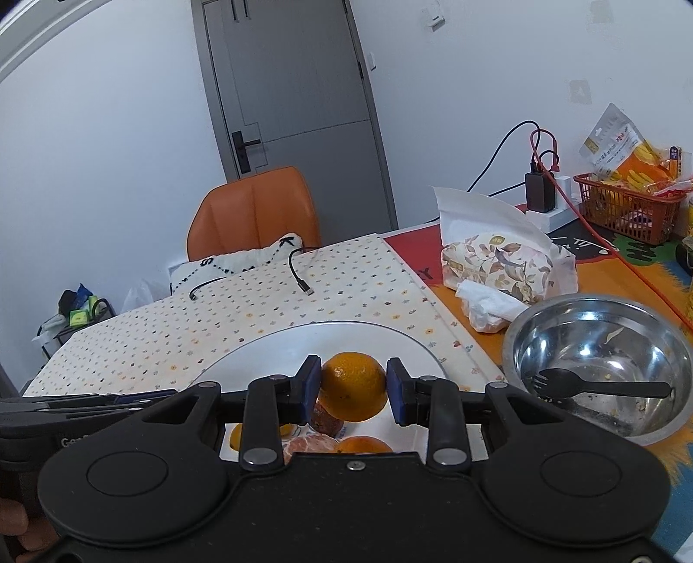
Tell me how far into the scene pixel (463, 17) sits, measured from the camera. 689 mm.
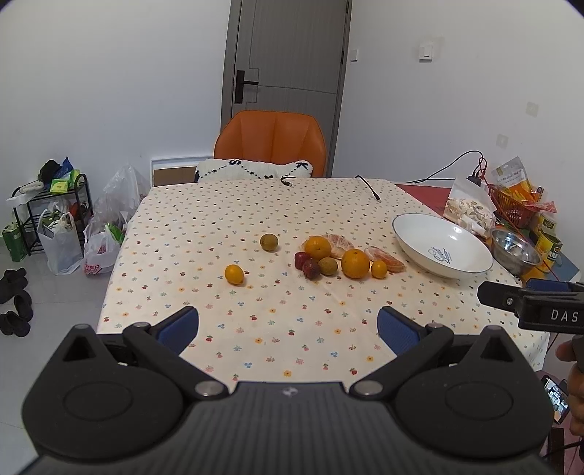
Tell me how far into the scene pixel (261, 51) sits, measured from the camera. 1504 mm.
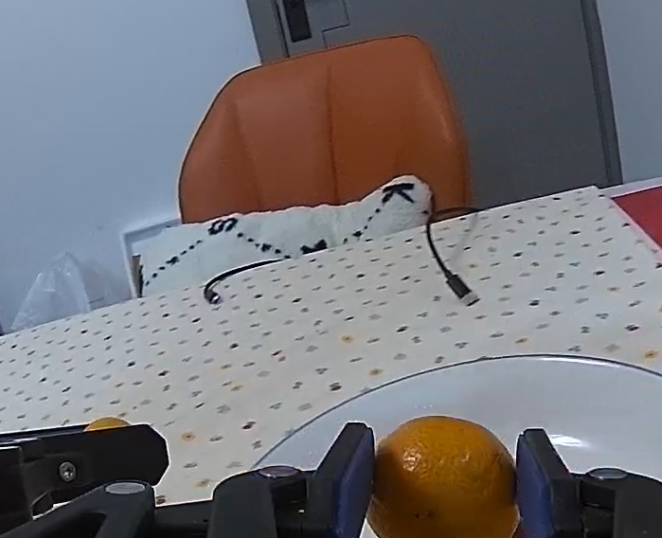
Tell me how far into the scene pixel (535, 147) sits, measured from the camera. 1861 mm.
